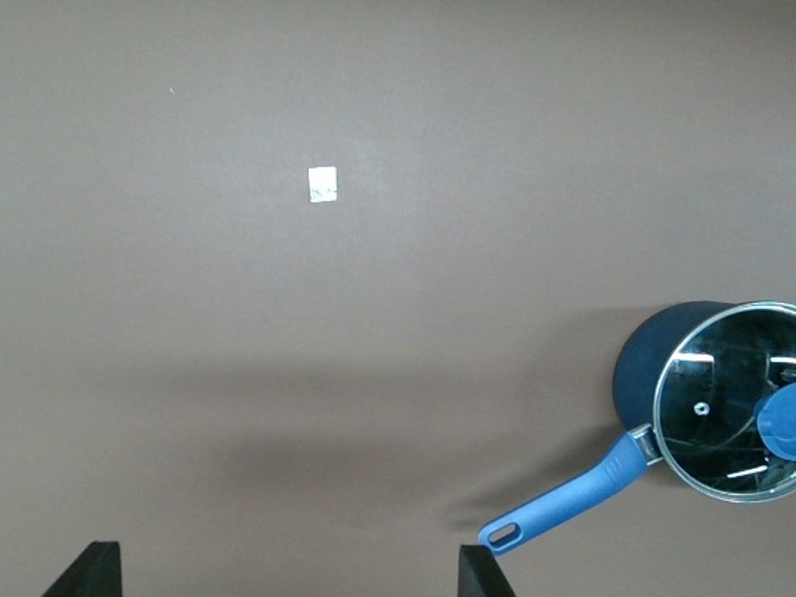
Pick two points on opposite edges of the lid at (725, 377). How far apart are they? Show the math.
Actual size ~ 15.8 cm
Edges: (725, 312), (725, 498)
Size in pixels = 498 - 312 = 186 px
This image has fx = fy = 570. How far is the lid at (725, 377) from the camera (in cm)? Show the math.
Distance from the camera = focal length * actual size / size in pixels = 570 * 15.8 / 186 = 48.4 cm
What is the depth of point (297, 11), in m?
0.506
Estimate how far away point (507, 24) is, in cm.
50.8
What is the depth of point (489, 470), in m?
0.568
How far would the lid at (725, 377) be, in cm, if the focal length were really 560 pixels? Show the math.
Distance from the camera = focal length * actual size / size in pixels = 560 * 15.8 / 186 = 47.6 cm
